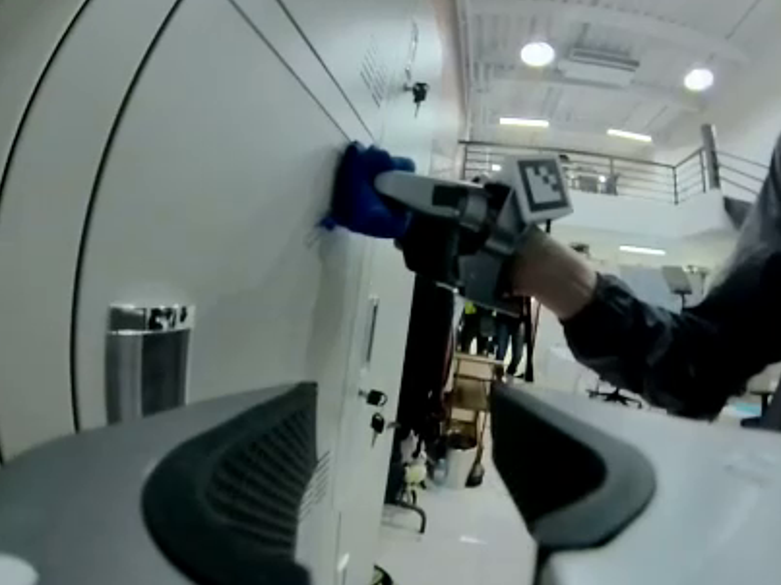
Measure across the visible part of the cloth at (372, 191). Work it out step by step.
Physical size ≈ 7.6 cm
Edge pixels: (362, 233), (383, 150)
Size in pixels = √((383 − 362)² + (233 − 150)²) = 86 px
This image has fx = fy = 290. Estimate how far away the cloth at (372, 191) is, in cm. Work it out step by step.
Depth = focal length × physical size / size in pixels = 290 × 7.6 / 86 = 25.6 cm
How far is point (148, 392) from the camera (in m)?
0.095
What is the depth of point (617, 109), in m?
4.079
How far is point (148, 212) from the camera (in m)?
0.096
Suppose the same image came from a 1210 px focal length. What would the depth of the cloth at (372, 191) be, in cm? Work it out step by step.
Depth = focal length × physical size / size in pixels = 1210 × 7.6 / 86 = 106.9 cm
